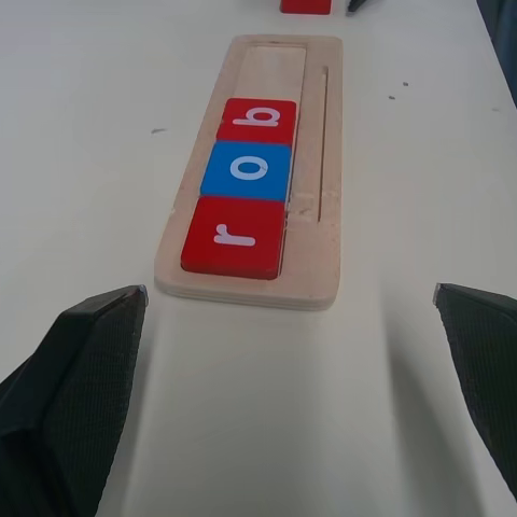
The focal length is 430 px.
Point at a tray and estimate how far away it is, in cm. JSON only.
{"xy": [268, 55], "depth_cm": 21.5}
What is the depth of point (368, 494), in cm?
9.9
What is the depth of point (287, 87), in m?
0.196
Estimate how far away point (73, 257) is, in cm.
14.2
